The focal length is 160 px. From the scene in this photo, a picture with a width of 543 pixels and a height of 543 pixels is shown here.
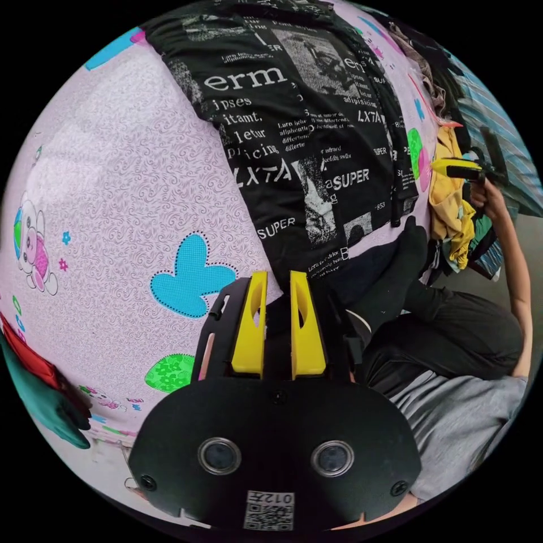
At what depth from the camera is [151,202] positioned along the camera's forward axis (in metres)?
0.125

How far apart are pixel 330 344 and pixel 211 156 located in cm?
19.0

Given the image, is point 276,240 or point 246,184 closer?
point 246,184

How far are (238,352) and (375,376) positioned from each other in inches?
15.76

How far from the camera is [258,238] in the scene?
0.195 meters

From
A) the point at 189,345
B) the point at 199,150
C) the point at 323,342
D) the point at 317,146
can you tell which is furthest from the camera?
the point at 189,345

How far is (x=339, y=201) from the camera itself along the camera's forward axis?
0.206 meters

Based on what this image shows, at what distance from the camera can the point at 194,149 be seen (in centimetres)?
11.9

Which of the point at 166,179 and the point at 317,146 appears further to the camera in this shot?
the point at 317,146

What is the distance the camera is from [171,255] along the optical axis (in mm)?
159

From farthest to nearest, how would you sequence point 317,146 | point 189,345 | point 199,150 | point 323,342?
point 189,345, point 317,146, point 199,150, point 323,342

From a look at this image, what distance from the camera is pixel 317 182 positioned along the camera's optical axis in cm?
17.9

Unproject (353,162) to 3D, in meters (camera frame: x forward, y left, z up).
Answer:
(0.184, -0.118, 0.169)

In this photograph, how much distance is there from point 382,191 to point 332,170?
0.138 metres

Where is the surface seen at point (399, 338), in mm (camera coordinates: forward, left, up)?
(332, -338, -165)

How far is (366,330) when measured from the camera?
27.8 centimetres

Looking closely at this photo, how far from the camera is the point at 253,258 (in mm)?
204

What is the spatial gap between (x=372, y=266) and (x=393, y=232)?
0.128 metres

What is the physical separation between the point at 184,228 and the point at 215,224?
0.113 feet

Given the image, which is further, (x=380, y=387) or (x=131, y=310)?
(x=380, y=387)

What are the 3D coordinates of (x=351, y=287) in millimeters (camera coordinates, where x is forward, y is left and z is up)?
(287, -151, -19)

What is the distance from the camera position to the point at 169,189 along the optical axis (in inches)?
5.03

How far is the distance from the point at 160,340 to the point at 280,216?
0.247 m
